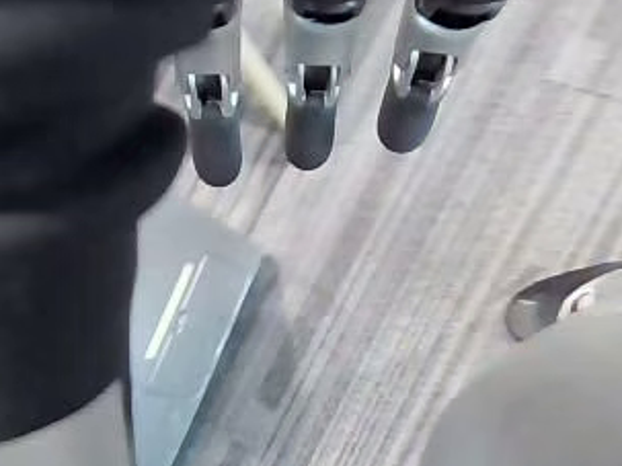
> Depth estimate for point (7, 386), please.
5.2 cm
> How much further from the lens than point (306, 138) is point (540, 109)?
40.4 cm
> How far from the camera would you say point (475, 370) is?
56.8 cm
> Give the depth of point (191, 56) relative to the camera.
15.1 cm
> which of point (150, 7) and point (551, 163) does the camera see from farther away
point (551, 163)
